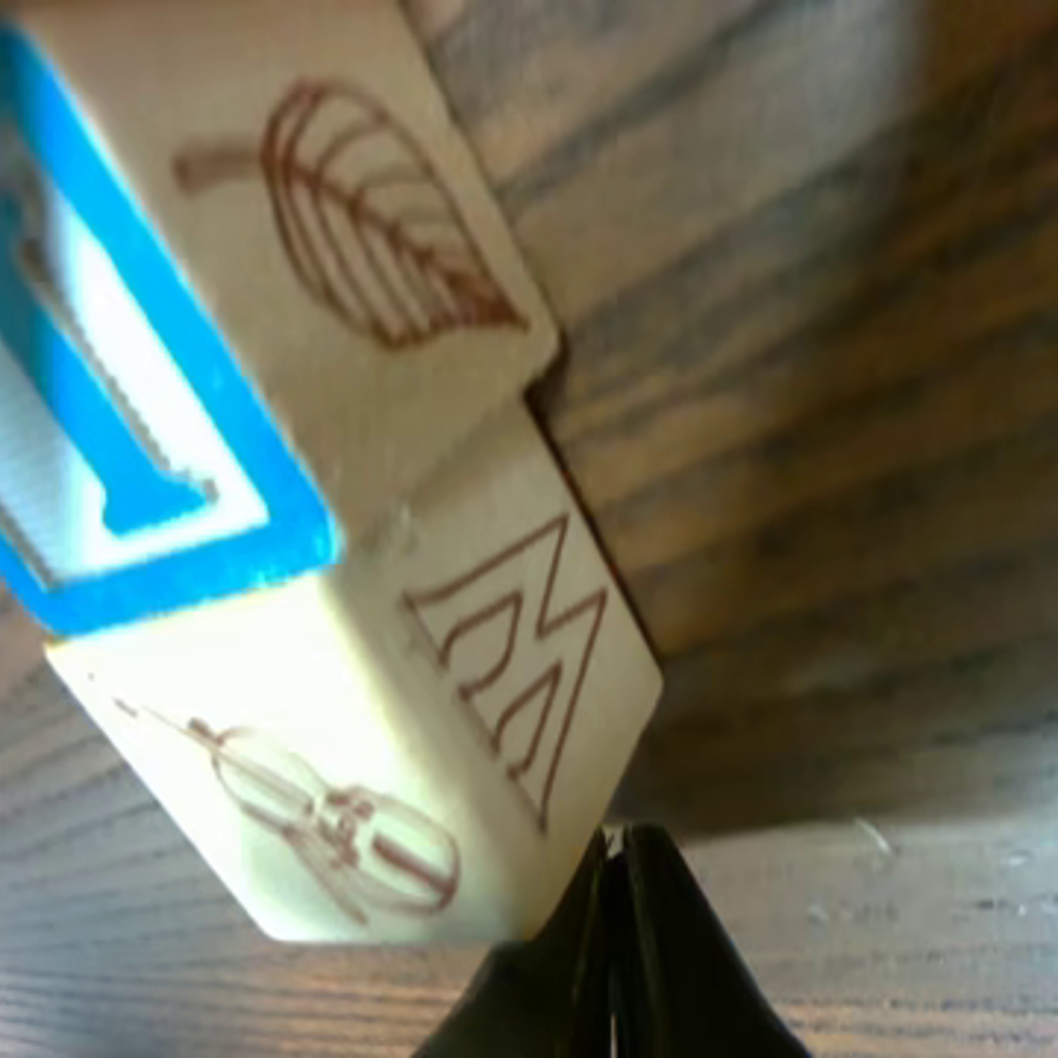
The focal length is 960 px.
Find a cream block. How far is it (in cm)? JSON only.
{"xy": [371, 721], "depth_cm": 5.9}
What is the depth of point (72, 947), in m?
0.175
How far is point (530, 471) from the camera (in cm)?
7.6
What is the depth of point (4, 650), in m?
0.129
